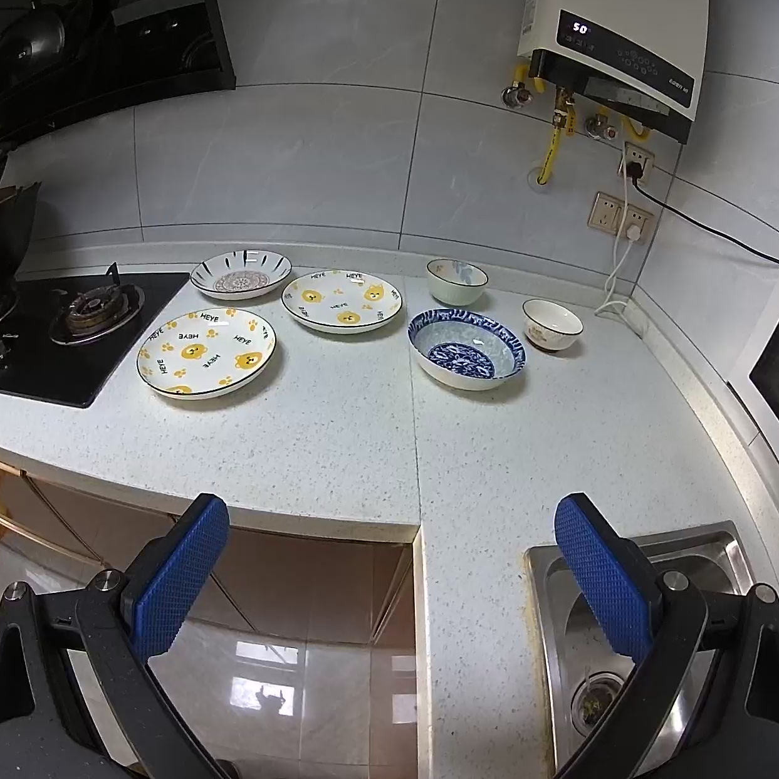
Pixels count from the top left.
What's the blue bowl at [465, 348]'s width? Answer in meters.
Around 0.164 meters across.
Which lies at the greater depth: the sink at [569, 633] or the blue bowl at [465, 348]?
The blue bowl is further.
